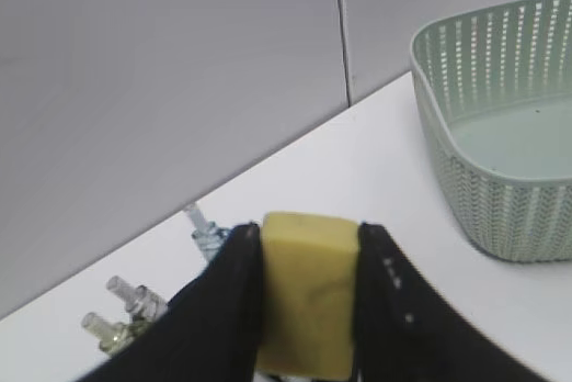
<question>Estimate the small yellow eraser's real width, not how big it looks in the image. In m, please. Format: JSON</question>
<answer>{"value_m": 0.017}</answer>
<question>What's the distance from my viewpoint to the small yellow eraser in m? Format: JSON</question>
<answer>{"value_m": 0.101}</answer>
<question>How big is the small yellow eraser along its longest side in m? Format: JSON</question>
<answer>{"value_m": 0.032}</answer>
